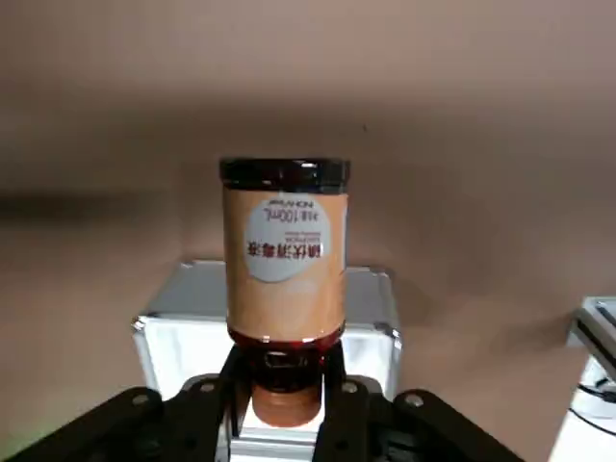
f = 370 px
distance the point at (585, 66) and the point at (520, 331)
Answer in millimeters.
~304 millimeters

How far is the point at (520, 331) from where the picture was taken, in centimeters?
~46.6 centimeters

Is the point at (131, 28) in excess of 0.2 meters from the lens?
yes

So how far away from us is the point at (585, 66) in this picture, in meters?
~0.331 meters

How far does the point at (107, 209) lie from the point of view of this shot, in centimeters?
~43.3 centimeters

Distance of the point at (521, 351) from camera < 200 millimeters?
no

